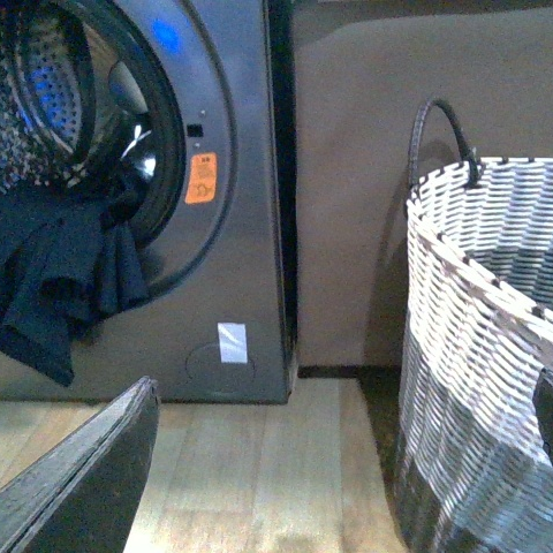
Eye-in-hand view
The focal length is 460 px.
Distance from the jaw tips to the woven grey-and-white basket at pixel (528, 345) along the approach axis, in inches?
Roughly 5.9 in.
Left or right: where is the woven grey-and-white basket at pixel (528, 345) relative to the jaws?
Pretty sure it's right.
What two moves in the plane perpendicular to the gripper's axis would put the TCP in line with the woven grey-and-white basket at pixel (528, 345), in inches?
It's 5.3 in right and 4.2 in down.
